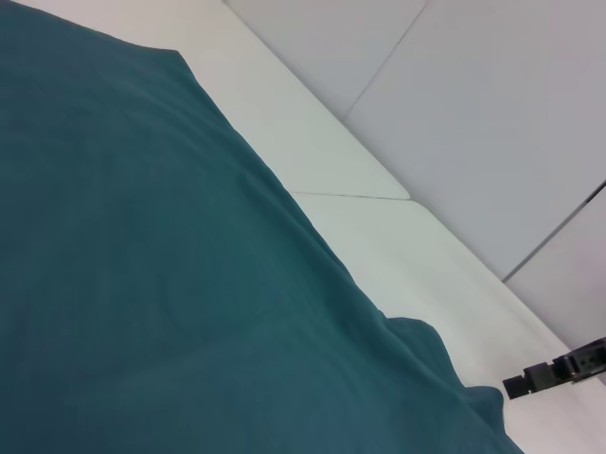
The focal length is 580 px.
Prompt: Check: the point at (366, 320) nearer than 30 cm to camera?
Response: nope

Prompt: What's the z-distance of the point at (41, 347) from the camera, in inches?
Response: 11.8 in

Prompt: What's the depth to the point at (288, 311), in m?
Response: 0.457 m

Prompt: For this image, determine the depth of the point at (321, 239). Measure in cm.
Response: 57.7 cm

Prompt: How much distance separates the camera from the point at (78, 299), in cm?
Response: 34.0 cm

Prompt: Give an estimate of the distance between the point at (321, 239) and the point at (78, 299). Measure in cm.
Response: 28.3 cm

